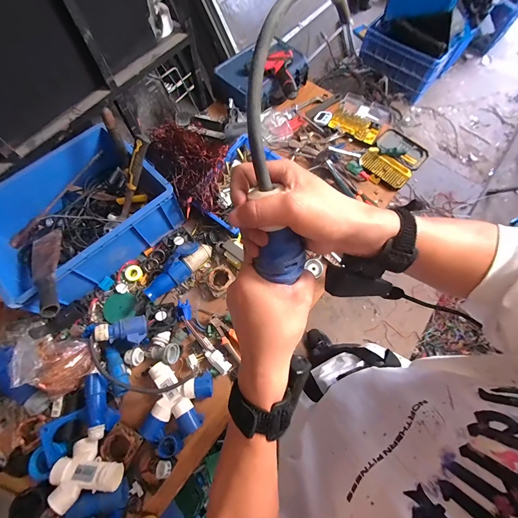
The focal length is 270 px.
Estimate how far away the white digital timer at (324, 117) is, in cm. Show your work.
Opposite edges: (313, 118), (332, 118)
True span ≈ 7.4 cm
Span in the image = 332 - 313 = 19 px
Distance = focal length * true span / span in the image = 270 * 7.4 / 19 = 105.2 cm
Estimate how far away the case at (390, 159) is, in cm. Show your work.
Opposite edges: (408, 138), (374, 178)
True span ≈ 19.9 cm
Span in the image = sqrt((408 - 374)^2 + (178 - 138)^2) = 52 px
Distance = focal length * true span / span in the image = 270 * 19.9 / 52 = 103.3 cm
